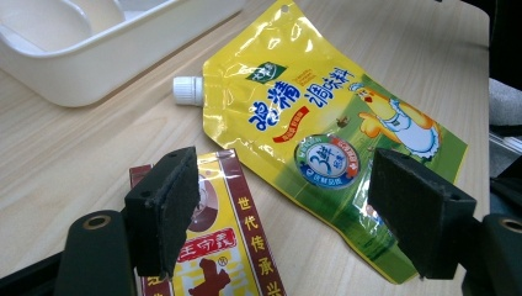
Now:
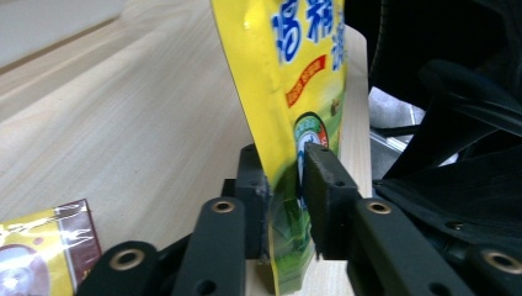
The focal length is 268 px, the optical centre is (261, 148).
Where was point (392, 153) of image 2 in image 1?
[510, 155]
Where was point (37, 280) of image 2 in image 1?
[210, 198]
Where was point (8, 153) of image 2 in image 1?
[176, 115]
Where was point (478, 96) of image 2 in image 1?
out of view
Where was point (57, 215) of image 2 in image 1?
[217, 157]
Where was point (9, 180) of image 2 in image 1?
[178, 134]
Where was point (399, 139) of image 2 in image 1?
[520, 139]
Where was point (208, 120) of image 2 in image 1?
hidden
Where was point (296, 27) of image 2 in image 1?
moved
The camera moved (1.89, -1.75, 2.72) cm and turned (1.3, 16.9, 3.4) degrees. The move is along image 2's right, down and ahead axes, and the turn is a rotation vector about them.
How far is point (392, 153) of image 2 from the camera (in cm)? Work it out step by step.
In image 1: (510, 155)
Lens distortion: small
Without the rotation = (510, 155) rotated by (-1.3, -16.9, -3.4) degrees = (392, 149)
Parallax in y = 149 − 153 = -4 px, too small to triangulate
Depth ≈ 135.7 cm
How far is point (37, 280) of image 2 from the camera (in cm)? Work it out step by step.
In image 1: (210, 198)
Lens distortion: small
Without the rotation = (210, 198) rotated by (-1.3, -16.9, -3.4) degrees = (124, 216)
Parallax in x = 124 − 37 = 87 px
Pixels from centre = 124 − 261 = -137 px
Depth = (focal length × move right − pixels from centre × move ahead) ÷ parallax = (268 × 1.89 − (-137) × 2.72) ÷ 87 = (506.52 − (-372.64)) ÷ 87 = 879.16 ÷ 87 = 10.1 cm
